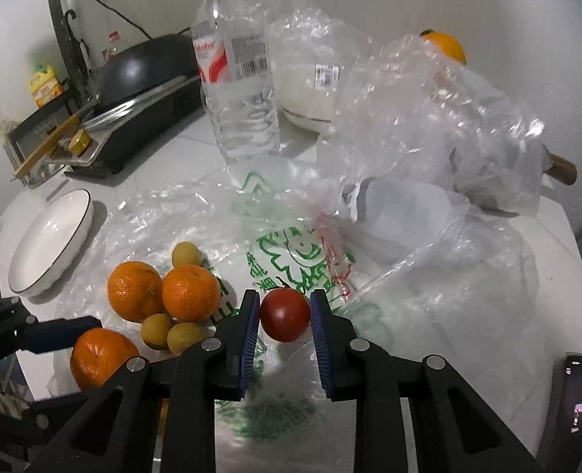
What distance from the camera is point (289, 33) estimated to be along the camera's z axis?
9.06 inches

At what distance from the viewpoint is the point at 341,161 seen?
155mm

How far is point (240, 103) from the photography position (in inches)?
7.95

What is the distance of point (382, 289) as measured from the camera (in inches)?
5.50

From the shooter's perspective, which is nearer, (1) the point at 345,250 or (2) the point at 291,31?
(1) the point at 345,250

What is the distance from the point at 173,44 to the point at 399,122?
0.489 meters

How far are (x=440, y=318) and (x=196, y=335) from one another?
0.492ft

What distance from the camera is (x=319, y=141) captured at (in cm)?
17.6

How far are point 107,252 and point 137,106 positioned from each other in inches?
11.06

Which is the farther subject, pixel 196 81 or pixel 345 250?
pixel 196 81

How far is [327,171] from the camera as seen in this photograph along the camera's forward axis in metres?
0.156

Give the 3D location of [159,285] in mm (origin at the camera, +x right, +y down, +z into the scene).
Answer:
(-91, 35, 156)

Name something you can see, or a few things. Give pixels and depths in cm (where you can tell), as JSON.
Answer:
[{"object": "water bottle", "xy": [240, 85]}, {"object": "lone orange fruit", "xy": [446, 46], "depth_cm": 24.0}, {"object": "white table", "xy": [156, 167], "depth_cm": 31.8}, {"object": "red tomato", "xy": [284, 320], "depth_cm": 11.0}, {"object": "green-printed plastic bag", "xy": [288, 249], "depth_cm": 19.4}, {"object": "white plate", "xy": [51, 243]}]

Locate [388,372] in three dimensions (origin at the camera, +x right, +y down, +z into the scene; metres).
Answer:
(0.030, 0.041, 0.065)

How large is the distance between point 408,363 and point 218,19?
25.3 cm

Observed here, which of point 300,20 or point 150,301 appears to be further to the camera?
point 300,20

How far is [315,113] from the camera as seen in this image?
27.2 cm

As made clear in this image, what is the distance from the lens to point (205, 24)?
150 mm
